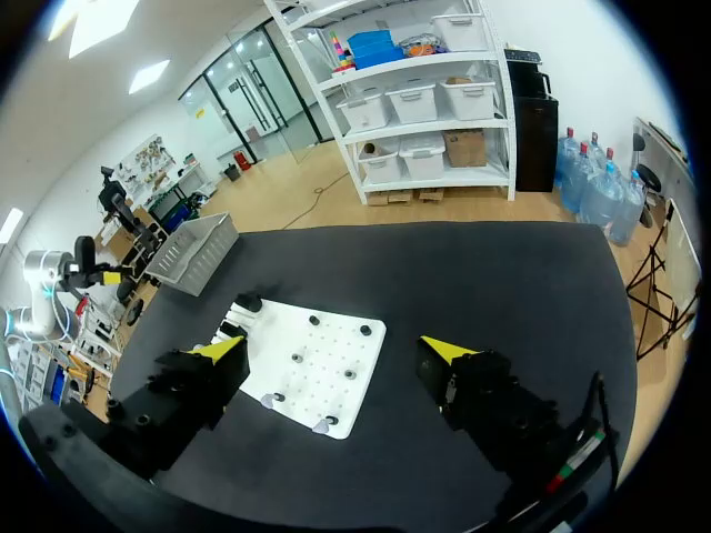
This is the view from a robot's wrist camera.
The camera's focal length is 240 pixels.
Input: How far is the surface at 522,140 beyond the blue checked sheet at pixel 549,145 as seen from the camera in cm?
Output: I can't see the blue checked sheet here.
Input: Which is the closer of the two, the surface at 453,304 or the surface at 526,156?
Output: Looks like the surface at 453,304.
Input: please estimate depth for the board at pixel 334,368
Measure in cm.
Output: Somewhere near 27.1 centimeters.
